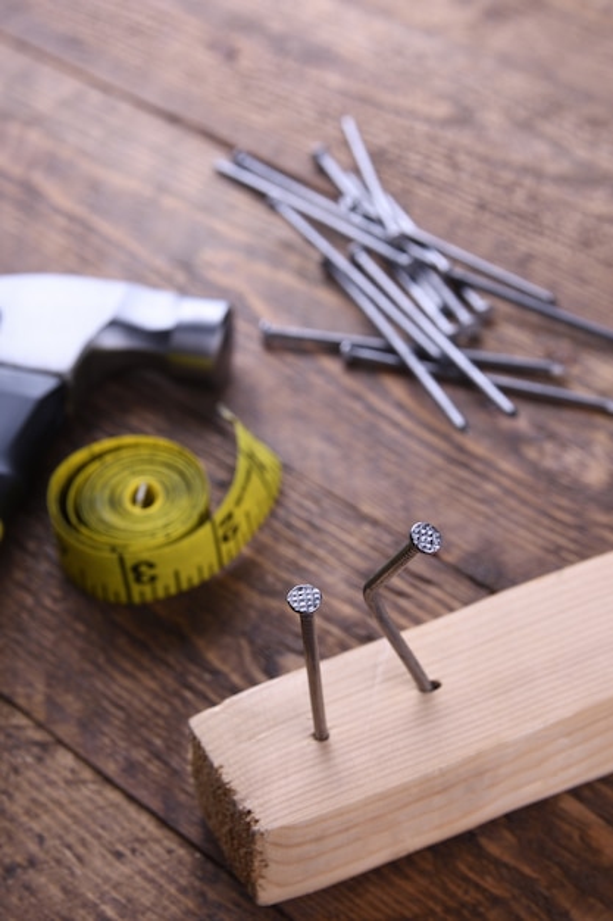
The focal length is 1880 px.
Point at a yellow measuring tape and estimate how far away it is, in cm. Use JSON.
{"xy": [153, 514], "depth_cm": 51.3}
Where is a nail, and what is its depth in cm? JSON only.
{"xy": [315, 211], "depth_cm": 59.9}
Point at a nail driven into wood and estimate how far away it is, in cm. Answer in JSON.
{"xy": [377, 606], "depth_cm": 44.9}
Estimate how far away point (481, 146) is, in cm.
62.0
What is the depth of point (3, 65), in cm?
64.0
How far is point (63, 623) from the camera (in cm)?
51.5
